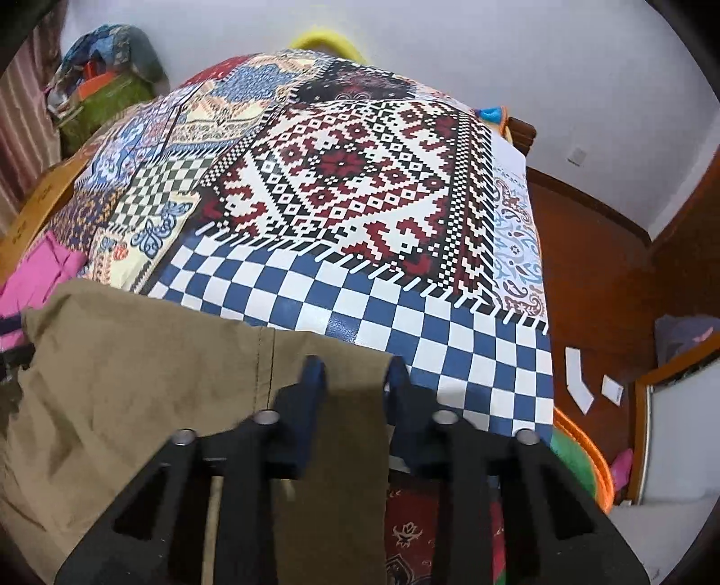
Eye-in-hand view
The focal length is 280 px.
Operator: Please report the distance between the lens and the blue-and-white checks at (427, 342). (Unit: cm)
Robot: I'd estimate 14.6 cm.
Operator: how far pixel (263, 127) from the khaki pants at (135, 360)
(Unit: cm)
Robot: It comes to 25.8 cm.
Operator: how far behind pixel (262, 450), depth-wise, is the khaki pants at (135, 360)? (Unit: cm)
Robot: Estimated 4.7 cm.
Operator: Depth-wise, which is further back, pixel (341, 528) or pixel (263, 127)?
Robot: I'd go with pixel (263, 127).
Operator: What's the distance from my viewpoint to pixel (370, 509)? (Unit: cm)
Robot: It's 8.8 cm away.
